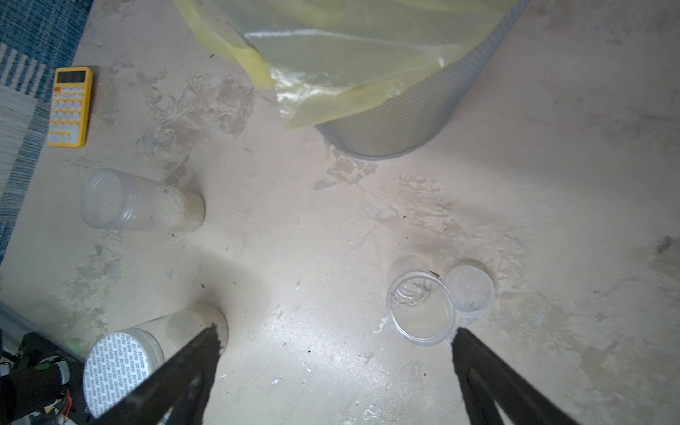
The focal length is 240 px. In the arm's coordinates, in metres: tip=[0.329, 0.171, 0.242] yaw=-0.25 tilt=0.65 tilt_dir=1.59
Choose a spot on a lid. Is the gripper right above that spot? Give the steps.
Lid: at (121, 362)
Going straight down, the gripper lands at: (372, 280)
Offset right in the image ≈ -0.247 m
Offset up in the image ≈ -0.069 m
Image right, in the arm's axes = (cos(yaw), sin(yaw)) = (cos(-0.25), sin(-0.25)) = (0.969, -0.247)
Image up, in the arm's axes = (-sin(yaw), cos(yaw)) = (0.247, 0.969)
Move = offset right × image right + offset up × image up = -0.247 × (0.969, -0.247) + (-0.069) × (0.247, 0.969) = (-0.256, -0.006) m
New position = tip + move = (0.329, 0.171) + (-0.256, -0.006) = (0.073, 0.165) m
Length of the move = √((-0.256)² + (-0.006)²) = 0.256 m
Lined up (within 0.02 m)? 0.256 ≥ 0.02, so no
